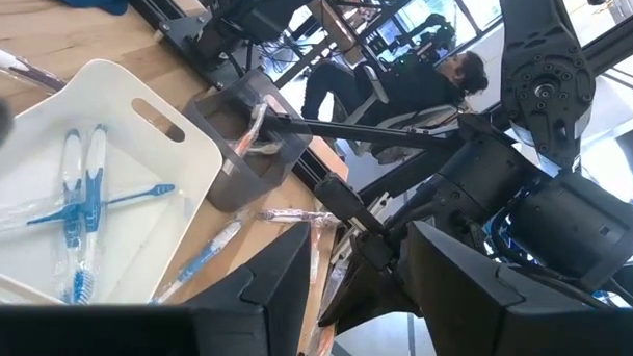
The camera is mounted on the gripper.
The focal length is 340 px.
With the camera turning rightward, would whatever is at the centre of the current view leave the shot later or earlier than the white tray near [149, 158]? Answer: Later
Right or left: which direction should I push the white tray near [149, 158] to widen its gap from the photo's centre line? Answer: Left
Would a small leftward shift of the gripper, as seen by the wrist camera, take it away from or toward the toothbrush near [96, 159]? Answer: Toward
